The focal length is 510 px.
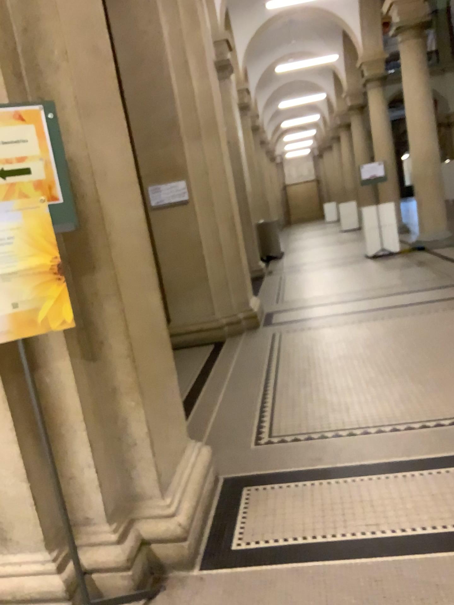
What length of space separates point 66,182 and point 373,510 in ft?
6.01

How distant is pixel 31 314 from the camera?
1.60 meters

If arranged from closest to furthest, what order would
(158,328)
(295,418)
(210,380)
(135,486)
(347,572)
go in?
(347,572)
(135,486)
(158,328)
(295,418)
(210,380)

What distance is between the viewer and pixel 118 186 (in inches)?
83.7

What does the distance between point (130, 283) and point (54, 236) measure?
0.53 metres

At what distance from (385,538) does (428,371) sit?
194 centimetres

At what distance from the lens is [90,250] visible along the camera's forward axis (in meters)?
1.95

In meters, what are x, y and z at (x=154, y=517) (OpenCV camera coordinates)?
(-0.30, 0.89, 2.08)

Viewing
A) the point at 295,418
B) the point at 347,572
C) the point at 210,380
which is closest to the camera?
the point at 347,572

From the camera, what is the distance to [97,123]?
78.8 inches

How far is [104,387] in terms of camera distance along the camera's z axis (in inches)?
81.3

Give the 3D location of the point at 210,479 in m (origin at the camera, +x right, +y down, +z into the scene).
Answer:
(-0.09, 0.92, 2.61)

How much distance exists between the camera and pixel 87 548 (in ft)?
6.46

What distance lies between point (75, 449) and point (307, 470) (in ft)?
4.09

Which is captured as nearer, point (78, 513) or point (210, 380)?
point (78, 513)

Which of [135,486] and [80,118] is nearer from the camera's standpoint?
[80,118]

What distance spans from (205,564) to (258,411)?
1.51 meters

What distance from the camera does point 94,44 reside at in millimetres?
2068

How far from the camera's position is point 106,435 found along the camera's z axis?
6.81ft

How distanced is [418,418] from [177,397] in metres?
1.45

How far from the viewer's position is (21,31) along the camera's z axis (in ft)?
5.96

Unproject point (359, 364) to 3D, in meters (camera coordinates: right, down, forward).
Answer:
(1.06, 0.51, 4.10)

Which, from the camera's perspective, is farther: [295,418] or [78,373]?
[295,418]
